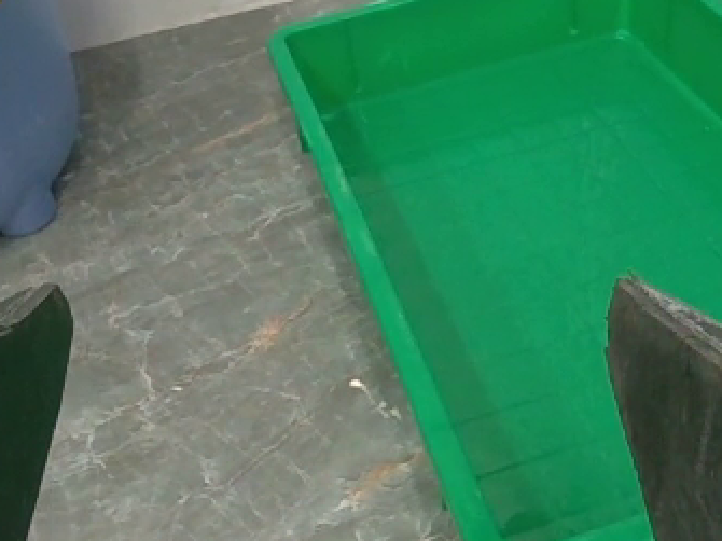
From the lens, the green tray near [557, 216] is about 49.0 centimetres away.
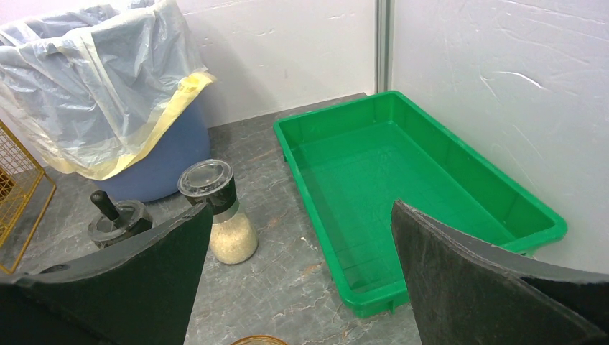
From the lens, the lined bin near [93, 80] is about 35.1 centimetres away.
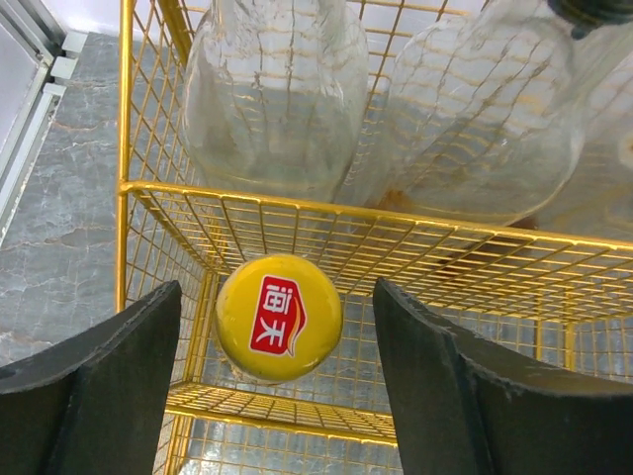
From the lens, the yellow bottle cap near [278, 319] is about 10.7 centimetres away.
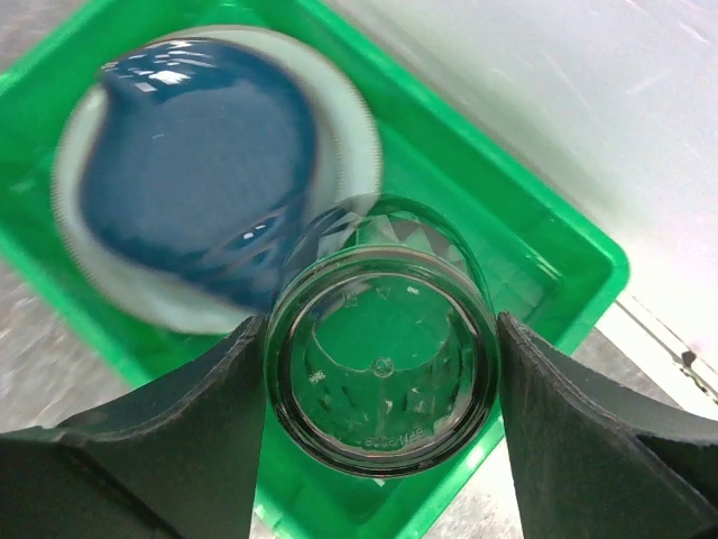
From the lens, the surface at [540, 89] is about 27.2 centimetres away.
